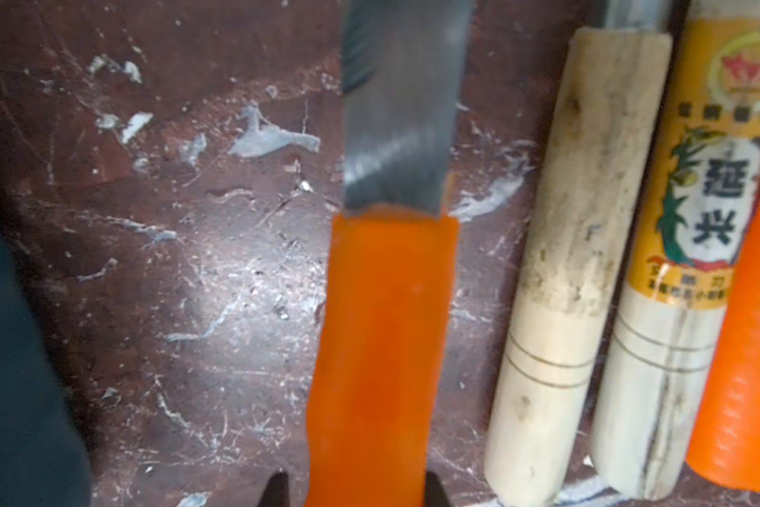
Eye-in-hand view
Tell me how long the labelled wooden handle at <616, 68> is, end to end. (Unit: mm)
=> Best guess, 125 mm.
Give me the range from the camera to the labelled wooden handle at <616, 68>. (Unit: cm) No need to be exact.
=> 11 cm from the camera.
